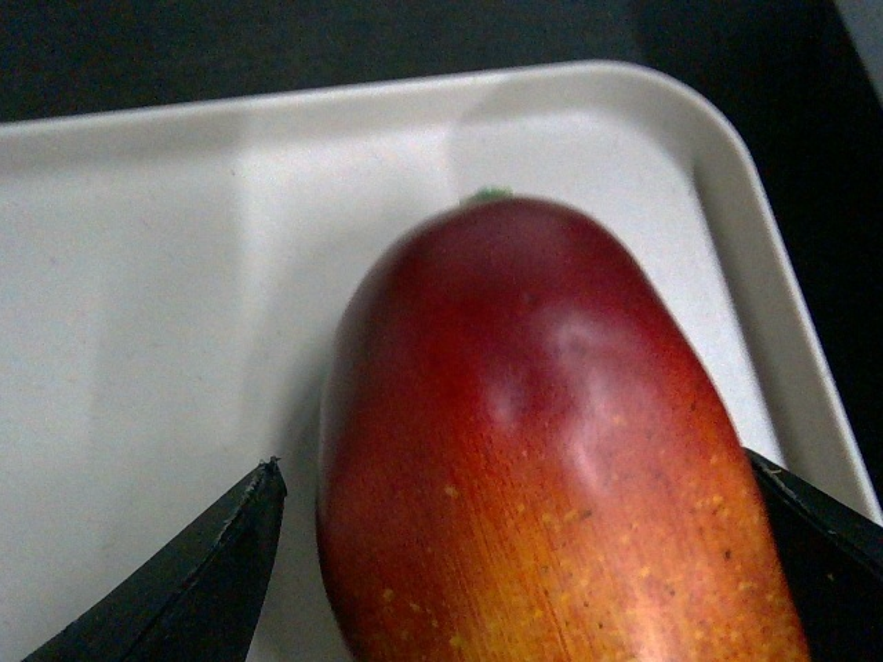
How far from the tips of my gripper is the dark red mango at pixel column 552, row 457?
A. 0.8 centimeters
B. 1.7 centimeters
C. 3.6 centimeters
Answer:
C
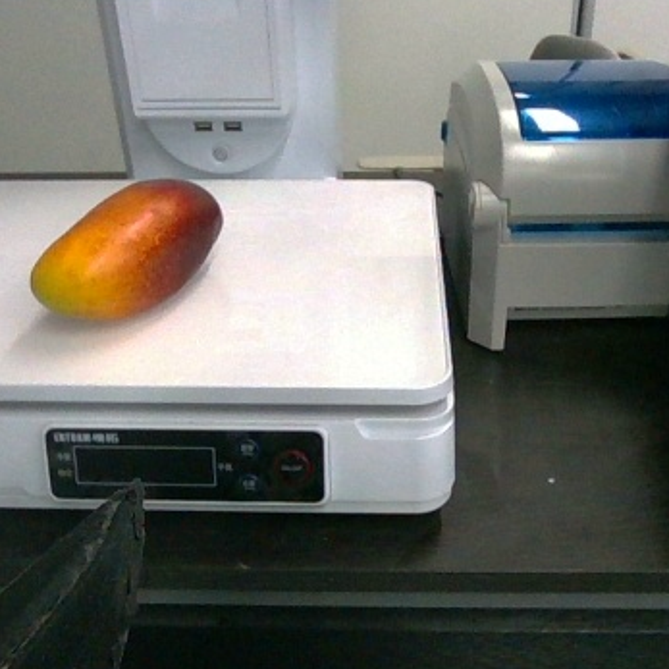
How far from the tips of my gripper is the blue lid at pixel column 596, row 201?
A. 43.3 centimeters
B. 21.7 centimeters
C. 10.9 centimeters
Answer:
A
